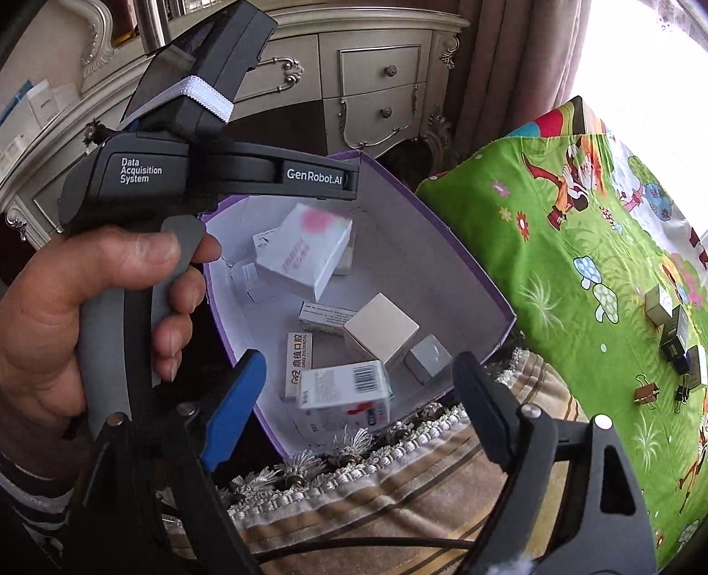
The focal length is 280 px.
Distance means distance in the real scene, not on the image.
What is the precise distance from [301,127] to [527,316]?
21.23 inches

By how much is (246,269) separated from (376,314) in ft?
0.639

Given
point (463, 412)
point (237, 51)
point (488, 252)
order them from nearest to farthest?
point (237, 51) < point (463, 412) < point (488, 252)

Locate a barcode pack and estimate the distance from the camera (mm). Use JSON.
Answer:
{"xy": [344, 389], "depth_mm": 232}

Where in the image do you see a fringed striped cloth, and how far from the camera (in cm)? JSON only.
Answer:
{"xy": [378, 493], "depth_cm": 12.1}

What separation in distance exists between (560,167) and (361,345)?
40.4cm

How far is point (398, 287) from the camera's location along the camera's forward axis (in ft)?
1.219

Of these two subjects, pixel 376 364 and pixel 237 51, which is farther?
pixel 376 364

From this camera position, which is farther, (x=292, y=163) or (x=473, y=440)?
(x=473, y=440)

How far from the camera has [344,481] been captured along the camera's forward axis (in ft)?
0.430

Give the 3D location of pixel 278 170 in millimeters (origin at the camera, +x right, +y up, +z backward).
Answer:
(-30, 46, -100)

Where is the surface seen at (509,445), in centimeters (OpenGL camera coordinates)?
(4.0, -4.3, -5.6)

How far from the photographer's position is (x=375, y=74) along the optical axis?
44.7 cm

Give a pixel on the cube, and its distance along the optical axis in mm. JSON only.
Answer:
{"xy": [381, 330], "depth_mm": 246}

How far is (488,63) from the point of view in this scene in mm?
432

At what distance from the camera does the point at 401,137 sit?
64.1 centimetres

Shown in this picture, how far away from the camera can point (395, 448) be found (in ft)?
0.474

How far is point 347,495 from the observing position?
12.3 centimetres

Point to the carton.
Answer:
(306, 251)

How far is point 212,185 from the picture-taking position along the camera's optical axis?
0.083m

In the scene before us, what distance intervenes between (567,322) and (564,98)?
596mm
